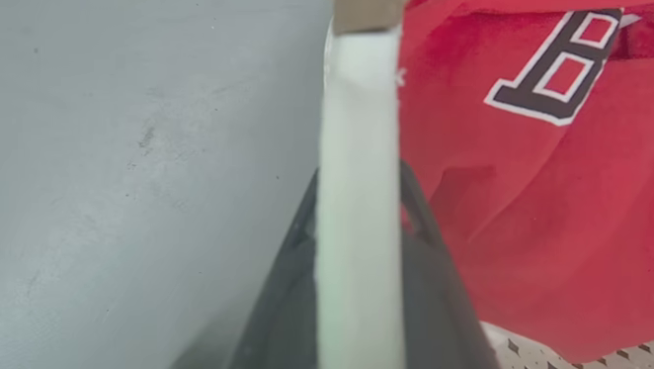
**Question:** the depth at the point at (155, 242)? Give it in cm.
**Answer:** 35.0cm.

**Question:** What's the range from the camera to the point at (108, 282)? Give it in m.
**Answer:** 0.357m.

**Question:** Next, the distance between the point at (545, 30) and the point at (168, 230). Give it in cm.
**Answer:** 27.2cm.

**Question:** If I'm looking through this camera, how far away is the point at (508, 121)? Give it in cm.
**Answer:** 17.3cm.

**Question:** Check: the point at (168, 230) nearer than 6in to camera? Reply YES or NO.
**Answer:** NO.

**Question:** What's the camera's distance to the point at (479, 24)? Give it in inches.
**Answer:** 7.3in.

